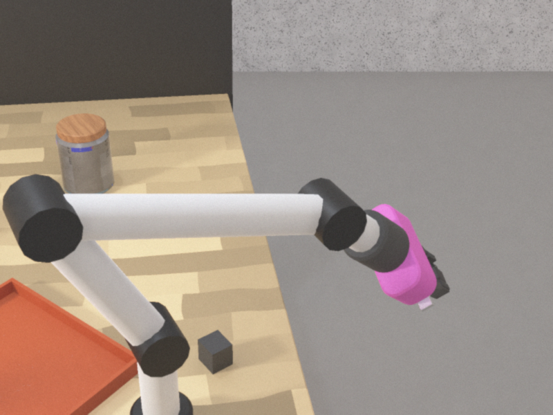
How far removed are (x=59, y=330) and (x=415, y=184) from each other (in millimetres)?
1859

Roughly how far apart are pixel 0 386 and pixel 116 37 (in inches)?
31.36

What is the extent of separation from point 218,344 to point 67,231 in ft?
1.160

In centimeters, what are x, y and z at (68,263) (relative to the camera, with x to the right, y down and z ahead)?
(-18.1, 4.9, 66.5)

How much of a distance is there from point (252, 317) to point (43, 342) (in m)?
0.274

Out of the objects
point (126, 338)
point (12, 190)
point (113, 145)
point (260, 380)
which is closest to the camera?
point (12, 190)

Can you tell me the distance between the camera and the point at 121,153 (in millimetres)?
1385

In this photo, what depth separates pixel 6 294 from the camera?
1.048 m

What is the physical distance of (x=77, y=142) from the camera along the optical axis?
1.200 meters

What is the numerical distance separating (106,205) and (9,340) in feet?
1.354

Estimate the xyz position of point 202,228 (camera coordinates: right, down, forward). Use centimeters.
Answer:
(-6.8, 1.9, 70.2)

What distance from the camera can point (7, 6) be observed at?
4.670 feet

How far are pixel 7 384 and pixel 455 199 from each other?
1.937 m

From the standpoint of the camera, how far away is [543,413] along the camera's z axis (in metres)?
1.827

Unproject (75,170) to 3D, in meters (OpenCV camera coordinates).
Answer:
(-0.323, -0.060, 1.226)

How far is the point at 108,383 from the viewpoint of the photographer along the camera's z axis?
2.946 feet

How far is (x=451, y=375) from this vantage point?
1.924 meters

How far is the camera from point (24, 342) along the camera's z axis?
0.976 metres

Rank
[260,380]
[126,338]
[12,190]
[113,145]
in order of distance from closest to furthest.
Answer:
[12,190] → [126,338] → [260,380] → [113,145]

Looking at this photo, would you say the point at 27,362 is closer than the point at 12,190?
No

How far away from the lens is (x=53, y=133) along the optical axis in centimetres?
143.8

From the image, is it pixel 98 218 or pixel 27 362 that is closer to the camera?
pixel 98 218

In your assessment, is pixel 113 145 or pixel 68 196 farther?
pixel 113 145
